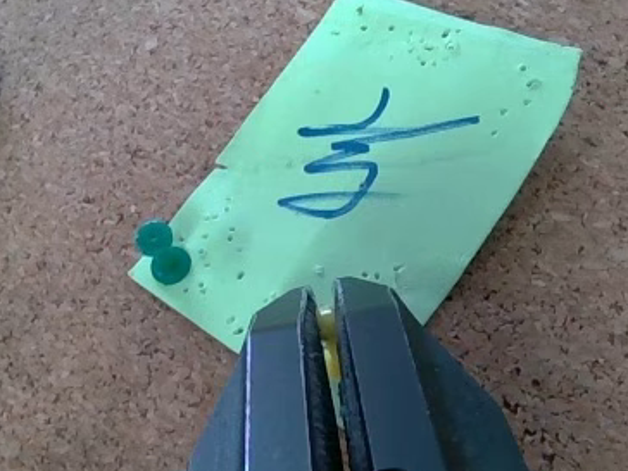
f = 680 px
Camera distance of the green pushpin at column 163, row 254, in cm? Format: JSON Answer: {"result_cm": 12.8}
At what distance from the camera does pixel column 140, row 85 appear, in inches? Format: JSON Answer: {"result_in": 6.2}
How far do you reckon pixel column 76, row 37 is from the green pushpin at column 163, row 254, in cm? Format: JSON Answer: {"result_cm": 7.1}
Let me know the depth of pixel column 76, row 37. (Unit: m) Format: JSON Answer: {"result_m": 0.166}
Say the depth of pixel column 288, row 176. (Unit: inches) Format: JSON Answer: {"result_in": 5.5}
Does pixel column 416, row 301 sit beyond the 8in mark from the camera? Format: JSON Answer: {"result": false}
